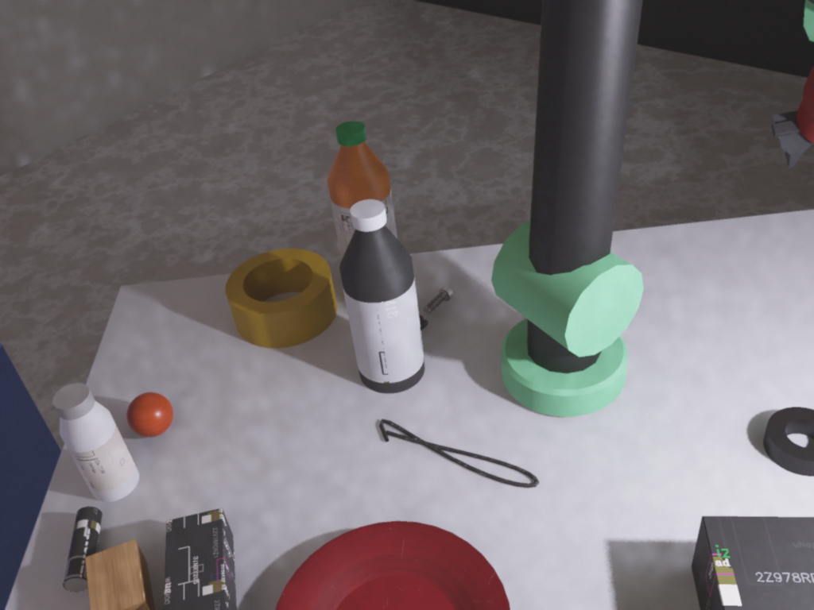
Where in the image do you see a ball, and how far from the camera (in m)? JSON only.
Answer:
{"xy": [149, 415], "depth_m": 0.760}

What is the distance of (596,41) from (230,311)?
1.723 ft

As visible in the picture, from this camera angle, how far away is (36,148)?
2941 millimetres

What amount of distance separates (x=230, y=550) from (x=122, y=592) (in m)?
0.09

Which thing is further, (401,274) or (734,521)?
(401,274)

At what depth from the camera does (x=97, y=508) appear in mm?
706

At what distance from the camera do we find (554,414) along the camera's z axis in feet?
2.46

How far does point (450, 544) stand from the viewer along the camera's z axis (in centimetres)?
64.0

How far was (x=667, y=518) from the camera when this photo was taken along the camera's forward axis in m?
0.66

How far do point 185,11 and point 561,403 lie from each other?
293.3cm

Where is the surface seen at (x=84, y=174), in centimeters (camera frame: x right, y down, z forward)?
(-111.1, -45.1, 282.8)

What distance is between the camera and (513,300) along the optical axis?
726 millimetres

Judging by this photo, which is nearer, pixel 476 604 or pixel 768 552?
pixel 768 552

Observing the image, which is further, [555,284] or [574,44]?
[555,284]

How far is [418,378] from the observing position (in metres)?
0.81

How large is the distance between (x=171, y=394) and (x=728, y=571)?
541 millimetres

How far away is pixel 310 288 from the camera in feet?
2.83

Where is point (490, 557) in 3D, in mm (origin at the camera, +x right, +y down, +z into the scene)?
(66, 200, 650)
